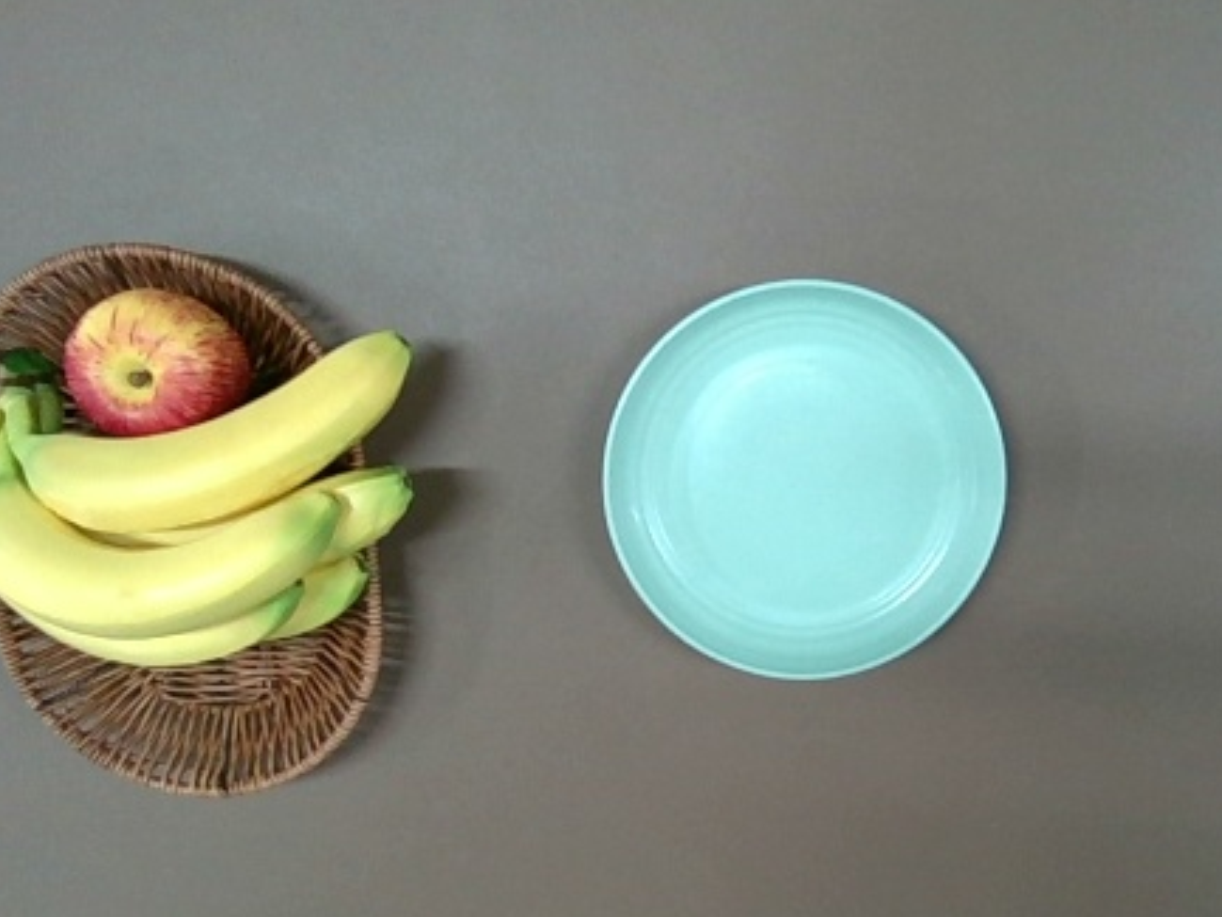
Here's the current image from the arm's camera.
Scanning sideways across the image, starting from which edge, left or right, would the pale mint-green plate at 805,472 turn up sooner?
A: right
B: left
A
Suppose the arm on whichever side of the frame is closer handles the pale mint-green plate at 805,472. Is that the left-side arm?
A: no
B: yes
A
